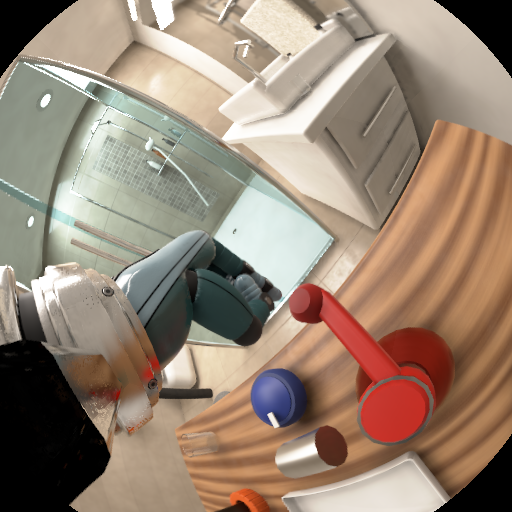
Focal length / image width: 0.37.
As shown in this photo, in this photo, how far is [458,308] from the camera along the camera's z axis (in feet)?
0.40

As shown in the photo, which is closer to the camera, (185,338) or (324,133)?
(185,338)

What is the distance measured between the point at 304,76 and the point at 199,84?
2029mm

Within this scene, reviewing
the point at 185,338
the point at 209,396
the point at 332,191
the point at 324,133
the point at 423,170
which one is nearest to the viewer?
the point at 185,338

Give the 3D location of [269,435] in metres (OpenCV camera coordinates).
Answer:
(0.025, 0.330, 0.233)

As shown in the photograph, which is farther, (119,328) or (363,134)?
(363,134)

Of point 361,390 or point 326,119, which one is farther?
point 326,119

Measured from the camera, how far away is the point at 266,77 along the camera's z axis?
0.74 metres

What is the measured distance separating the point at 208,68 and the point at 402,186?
2258mm

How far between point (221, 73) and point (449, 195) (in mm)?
2356

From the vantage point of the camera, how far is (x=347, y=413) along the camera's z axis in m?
0.17

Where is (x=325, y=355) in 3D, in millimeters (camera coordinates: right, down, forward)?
(104, 149, 241)

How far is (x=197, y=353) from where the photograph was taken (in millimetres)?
1934

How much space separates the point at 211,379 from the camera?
1587mm

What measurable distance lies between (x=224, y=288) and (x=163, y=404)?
2.75 meters

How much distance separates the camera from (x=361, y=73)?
33.2 cm

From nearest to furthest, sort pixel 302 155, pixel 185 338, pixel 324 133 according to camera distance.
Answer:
1. pixel 185 338
2. pixel 324 133
3. pixel 302 155

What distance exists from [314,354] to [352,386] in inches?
3.19

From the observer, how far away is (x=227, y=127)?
6.614 ft

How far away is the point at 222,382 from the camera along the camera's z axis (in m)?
1.46

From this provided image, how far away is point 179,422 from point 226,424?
7.587ft

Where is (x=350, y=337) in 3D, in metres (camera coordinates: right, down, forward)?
(0.070, 0.060, 0.117)

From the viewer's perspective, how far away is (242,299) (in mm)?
89
